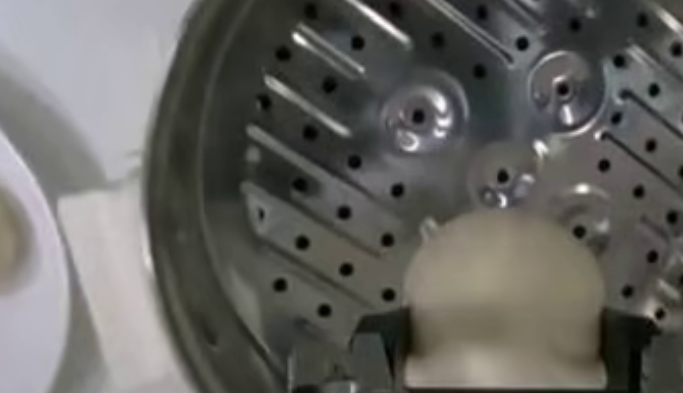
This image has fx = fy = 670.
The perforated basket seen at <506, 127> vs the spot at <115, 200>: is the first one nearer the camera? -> no
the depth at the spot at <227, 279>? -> 305 millimetres
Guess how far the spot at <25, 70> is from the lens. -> 447 millimetres
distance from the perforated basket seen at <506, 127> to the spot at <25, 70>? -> 303 millimetres
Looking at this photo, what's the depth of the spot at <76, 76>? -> 448 millimetres
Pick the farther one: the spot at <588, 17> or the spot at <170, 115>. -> the spot at <588, 17>
